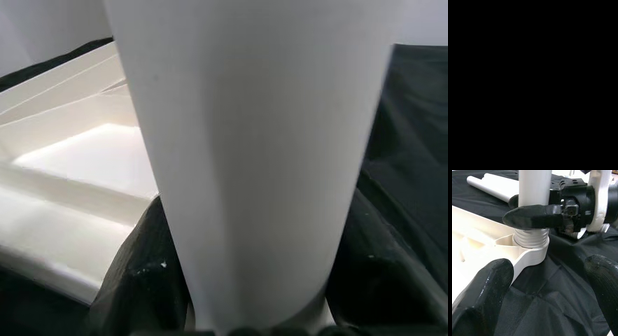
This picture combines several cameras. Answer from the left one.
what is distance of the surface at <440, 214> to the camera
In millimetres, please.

about 182 mm

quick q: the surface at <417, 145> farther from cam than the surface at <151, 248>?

yes

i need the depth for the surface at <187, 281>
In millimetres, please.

about 62 mm

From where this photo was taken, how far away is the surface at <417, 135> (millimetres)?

about 270 mm

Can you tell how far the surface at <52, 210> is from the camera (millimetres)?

about 209 mm

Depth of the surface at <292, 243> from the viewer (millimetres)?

about 53 mm

